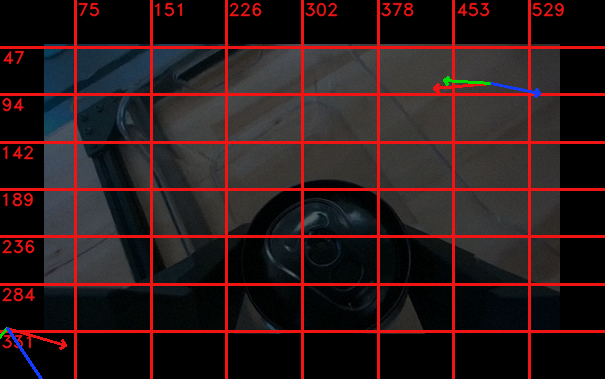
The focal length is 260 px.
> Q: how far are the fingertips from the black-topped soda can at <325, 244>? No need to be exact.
24 millimetres.
